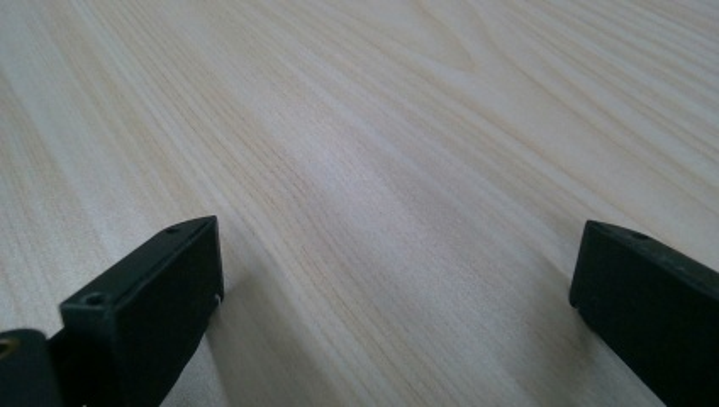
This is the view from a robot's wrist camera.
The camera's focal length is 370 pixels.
Checking: how far is the spot at x=629, y=128 from my camera right now?
A) 26.8cm
B) 58.5cm
C) 12.3cm
D) 127.7cm
C

In terms of distance from the camera, by what margin does the spot at x=677, y=146 exceed the spot at x=662, y=338?
A) 11.1cm
B) 45.8cm
C) 22.6cm
D) 5.5cm
D

Camera-to-spot at x=34, y=250 range?
A) 10.7cm
B) 5.0cm
C) 2.4cm
D) 22.7cm
A

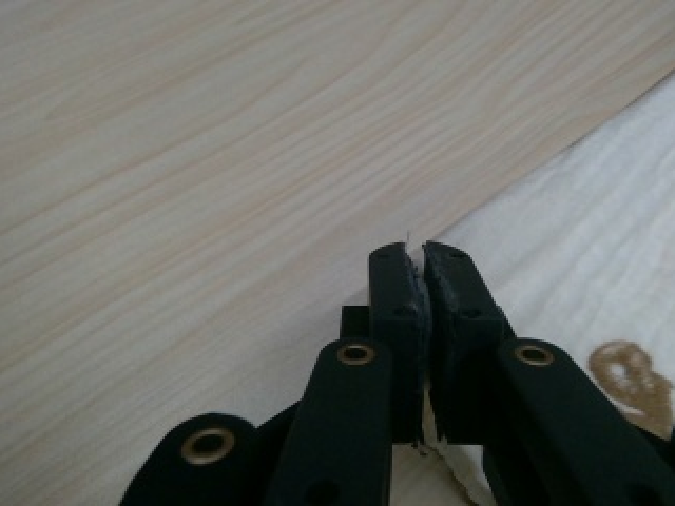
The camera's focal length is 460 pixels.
Checking: how far is the spot at x=522, y=87 from my camera right now?
A) 4.6cm
B) 2.2cm
C) 9.5cm
D) 19.8cm
D

Camera-to-spot at x=513, y=144 range?
A) 18.1cm
B) 38.6cm
C) 8.5cm
D) 4.0cm
A

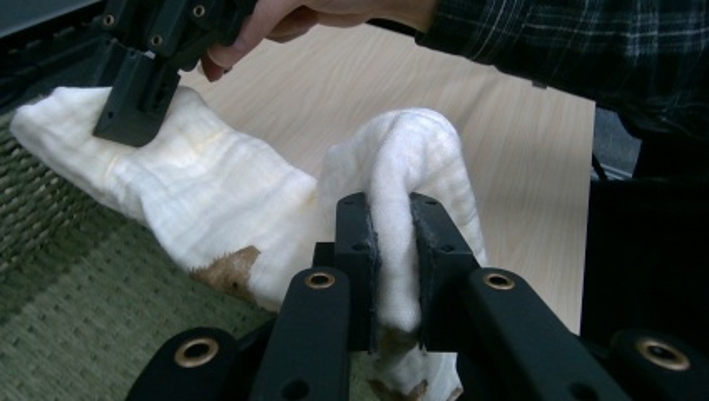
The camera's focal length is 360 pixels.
Checking: how far is the spot at x=34, y=29 from my camera right now?
A) 83.4cm
B) 665.5cm
C) 166.7cm
D) 333.1cm
C

Camera-to-spot at x=673, y=208 range?
A) 22.6cm
B) 10.4cm
C) 48.8cm
D) 105.7cm
C

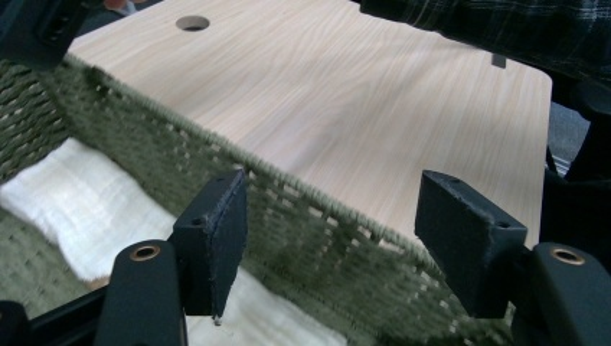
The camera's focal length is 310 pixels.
Checking: how far is the spot at x=506, y=265 from my camera right now?
A) 10.0cm
B) 14.2cm
C) 7.0cm
D) 5.0cm
C

Camera-to-spot at x=371, y=51 range?
A) 94.4cm
B) 48.1cm
B

